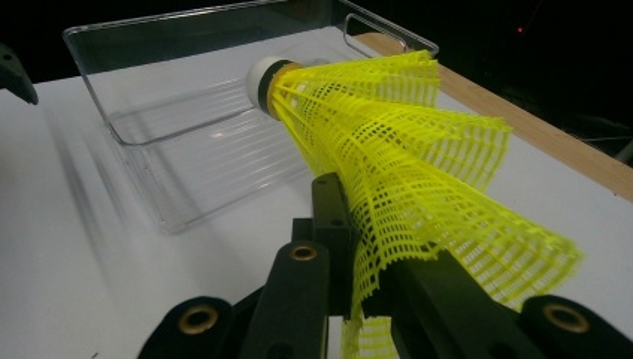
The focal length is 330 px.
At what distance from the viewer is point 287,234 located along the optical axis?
22.2 centimetres

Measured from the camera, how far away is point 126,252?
0.20 metres

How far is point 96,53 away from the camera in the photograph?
26.5 centimetres

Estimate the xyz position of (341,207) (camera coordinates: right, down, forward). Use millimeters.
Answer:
(7, 7, 84)

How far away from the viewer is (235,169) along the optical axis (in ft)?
0.85

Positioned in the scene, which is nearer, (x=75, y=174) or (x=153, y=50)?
(x=75, y=174)

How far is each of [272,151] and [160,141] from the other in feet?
0.31

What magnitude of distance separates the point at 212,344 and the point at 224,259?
0.523 ft

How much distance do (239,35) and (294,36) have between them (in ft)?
0.35

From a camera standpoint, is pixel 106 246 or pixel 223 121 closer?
pixel 106 246

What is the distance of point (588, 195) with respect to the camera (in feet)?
0.92

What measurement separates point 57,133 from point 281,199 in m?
0.20

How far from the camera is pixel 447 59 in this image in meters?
1.42

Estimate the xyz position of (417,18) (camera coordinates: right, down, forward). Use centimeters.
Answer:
(42.5, -67.2, 133.9)

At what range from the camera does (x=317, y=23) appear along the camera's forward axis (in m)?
0.44

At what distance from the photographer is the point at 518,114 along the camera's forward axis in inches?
15.25

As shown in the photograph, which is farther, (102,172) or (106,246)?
(102,172)

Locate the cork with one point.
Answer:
(263, 81)
